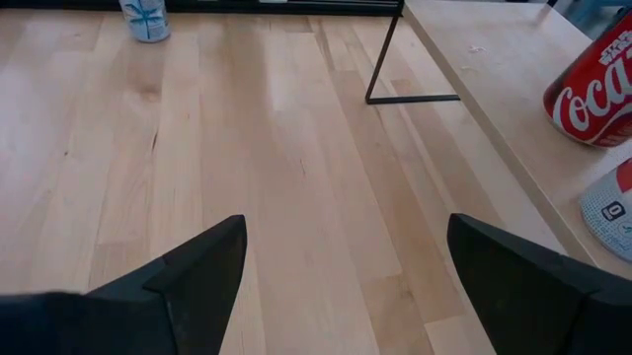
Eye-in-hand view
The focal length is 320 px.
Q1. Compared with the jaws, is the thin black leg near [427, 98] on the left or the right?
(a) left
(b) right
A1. b

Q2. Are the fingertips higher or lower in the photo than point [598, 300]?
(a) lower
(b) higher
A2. b

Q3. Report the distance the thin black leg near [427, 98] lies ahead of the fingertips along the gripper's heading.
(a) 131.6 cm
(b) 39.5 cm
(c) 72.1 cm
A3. b

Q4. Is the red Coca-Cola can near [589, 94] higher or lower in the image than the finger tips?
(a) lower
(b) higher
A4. b

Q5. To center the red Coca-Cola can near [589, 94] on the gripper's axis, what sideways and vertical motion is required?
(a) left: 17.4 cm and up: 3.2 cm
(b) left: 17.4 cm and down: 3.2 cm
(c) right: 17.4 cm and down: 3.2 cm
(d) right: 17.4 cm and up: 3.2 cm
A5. d

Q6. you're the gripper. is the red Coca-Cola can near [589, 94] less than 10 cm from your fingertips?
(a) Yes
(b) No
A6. b

